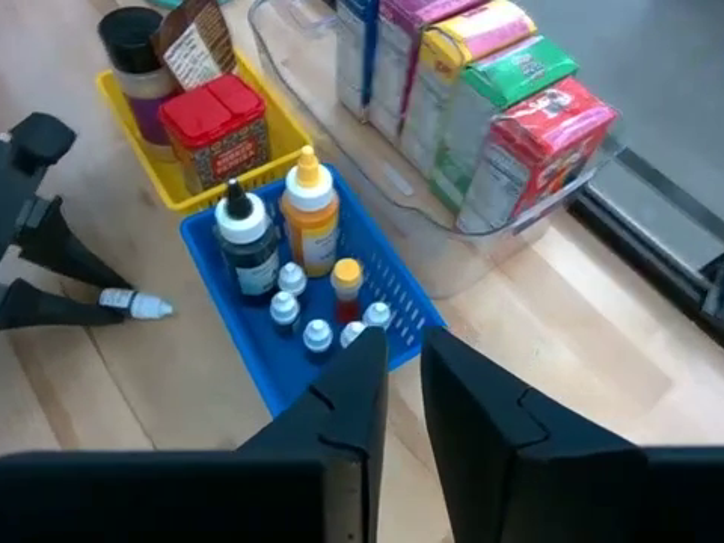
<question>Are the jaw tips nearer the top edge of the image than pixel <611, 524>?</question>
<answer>Yes.</answer>
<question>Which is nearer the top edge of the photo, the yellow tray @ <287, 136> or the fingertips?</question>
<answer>The yellow tray @ <287, 136> is closer to the top edge than the fingertips.</answer>
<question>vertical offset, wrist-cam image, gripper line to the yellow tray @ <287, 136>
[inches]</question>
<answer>Go 0.8 inches up.</answer>
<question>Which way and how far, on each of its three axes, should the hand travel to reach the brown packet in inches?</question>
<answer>You'd move 5.2 inches to the left, 3.4 inches up and 11.1 inches forward.</answer>
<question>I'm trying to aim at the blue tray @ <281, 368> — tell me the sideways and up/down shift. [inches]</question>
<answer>You'd go 2.7 inches to the left and 4.8 inches down.</answer>
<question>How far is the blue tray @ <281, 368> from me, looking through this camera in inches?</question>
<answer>Approximately 13.0 inches.</answer>
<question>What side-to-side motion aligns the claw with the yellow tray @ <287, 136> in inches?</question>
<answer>2.9 inches to the left or so.</answer>
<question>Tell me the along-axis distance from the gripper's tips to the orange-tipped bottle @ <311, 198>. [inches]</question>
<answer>About 7.3 inches along the axis.</answer>
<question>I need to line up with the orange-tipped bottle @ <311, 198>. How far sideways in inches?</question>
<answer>Roughly 1.7 inches to the left for the orange-tipped bottle @ <311, 198>.</answer>
